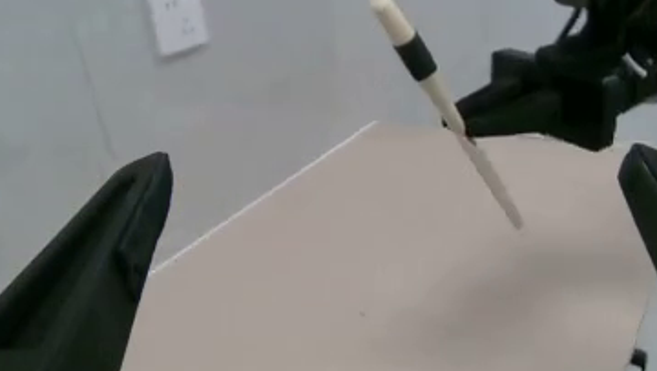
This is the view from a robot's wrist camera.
[request] Tell me whether the spot at (309,353) is closer to the camera than the spot at (83,331).
[reply] no
[request] Can you tell how much farther the camera is from the spot at (276,190) than from the spot at (44,103)?
[reply] approx. 372 mm
[request] Length of the straight line joining the spot at (103,21) and the spot at (83,331)?
[reply] approx. 693 mm
[request] Looking at this photo, is the spot at (103,21) farther from the camera than the spot at (561,335)?
[reply] yes
[request] Depth of the spot at (190,137) from the viewer?
[reply] approx. 851 mm
[request] What's the straight distance from the spot at (44,103) over to the spot at (190,137)?
[reply] approx. 223 mm
